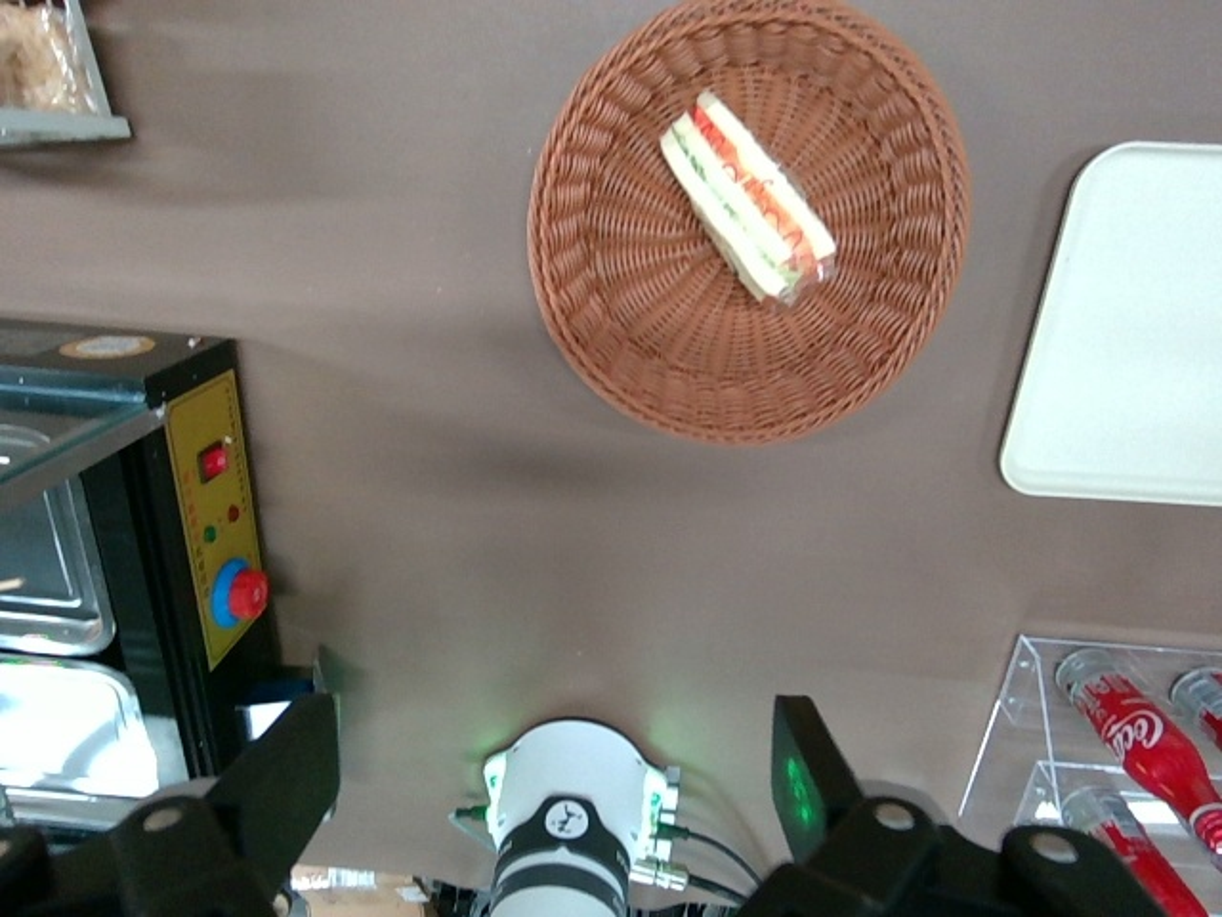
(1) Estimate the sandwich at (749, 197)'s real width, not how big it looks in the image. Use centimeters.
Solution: about 5.4 centimeters
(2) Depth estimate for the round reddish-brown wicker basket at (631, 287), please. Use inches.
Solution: about 21.9 inches
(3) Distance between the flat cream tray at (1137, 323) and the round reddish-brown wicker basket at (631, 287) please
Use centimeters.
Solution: about 38.3 centimeters
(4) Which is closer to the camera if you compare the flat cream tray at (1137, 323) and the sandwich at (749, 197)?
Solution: the sandwich
